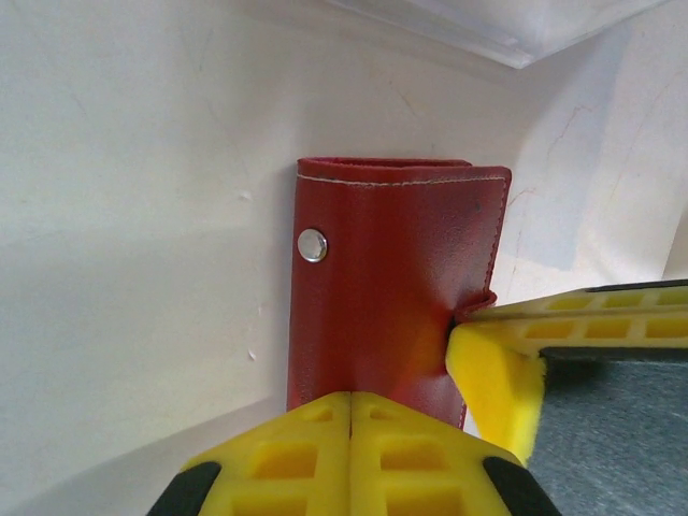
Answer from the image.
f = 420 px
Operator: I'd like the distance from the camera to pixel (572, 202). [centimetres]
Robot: It's 21.4cm away.
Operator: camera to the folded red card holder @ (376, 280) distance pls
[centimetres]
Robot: The folded red card holder @ (376, 280) sits about 8.7cm away.
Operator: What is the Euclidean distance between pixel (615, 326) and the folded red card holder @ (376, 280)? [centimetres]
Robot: Looks like 5.2cm.
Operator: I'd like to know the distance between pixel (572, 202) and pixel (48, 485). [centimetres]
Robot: Just about 22.9cm.
